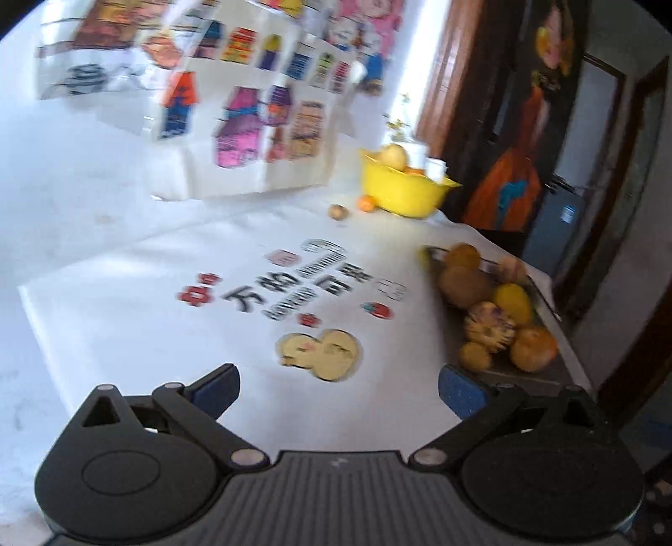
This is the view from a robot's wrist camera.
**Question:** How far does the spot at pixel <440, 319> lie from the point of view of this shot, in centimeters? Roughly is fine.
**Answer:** 33

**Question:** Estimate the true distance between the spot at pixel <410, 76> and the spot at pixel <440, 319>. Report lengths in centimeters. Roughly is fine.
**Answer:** 61

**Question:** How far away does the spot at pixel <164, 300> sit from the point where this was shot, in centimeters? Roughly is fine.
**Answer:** 25

